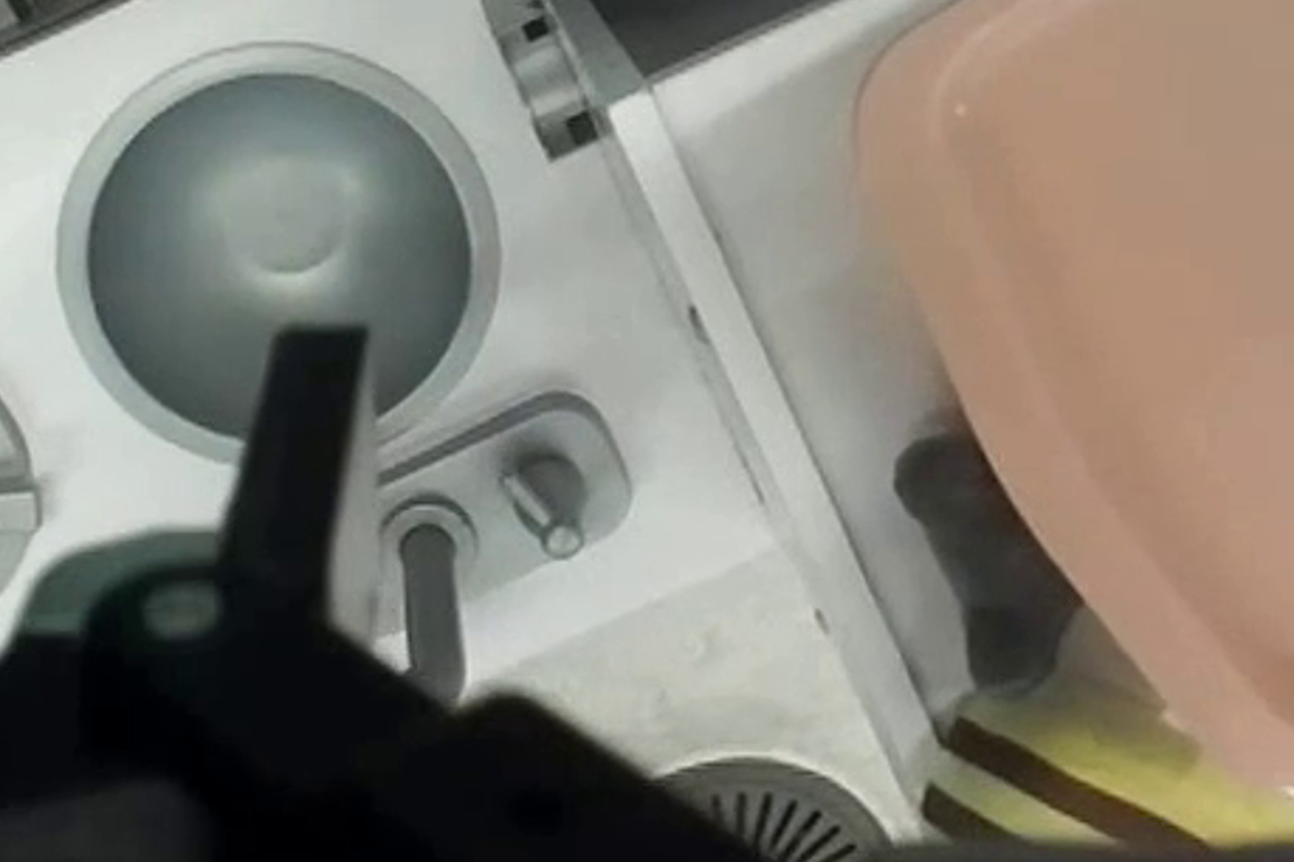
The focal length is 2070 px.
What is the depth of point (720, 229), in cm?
38.1
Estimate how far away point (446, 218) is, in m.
0.77
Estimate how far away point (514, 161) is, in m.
0.76
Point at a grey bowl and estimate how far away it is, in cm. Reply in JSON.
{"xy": [280, 190], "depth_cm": 78.0}
